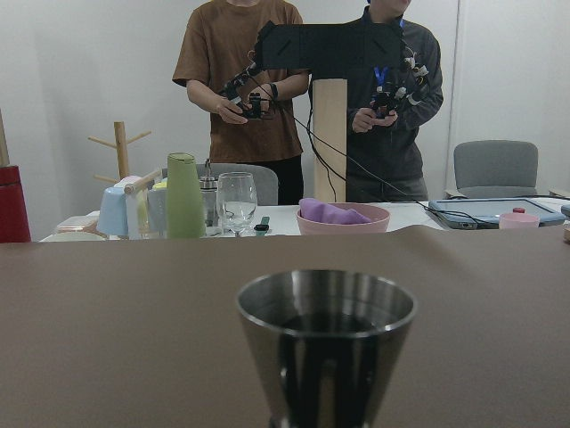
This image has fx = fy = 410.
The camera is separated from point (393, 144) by 1.626m.
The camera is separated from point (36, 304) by 0.461m.
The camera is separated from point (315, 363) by 0.171m.
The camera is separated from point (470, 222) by 1.058m.
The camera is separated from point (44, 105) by 2.394m.
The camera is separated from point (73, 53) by 2.343m.
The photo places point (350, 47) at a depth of 1.194m.
